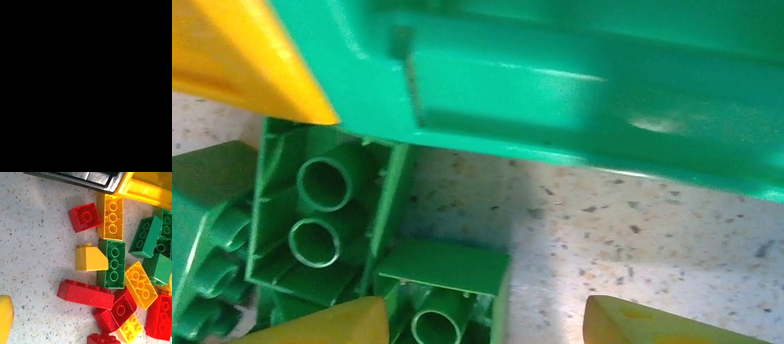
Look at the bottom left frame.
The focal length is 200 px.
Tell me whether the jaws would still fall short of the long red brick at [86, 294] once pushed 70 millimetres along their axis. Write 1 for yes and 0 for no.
1
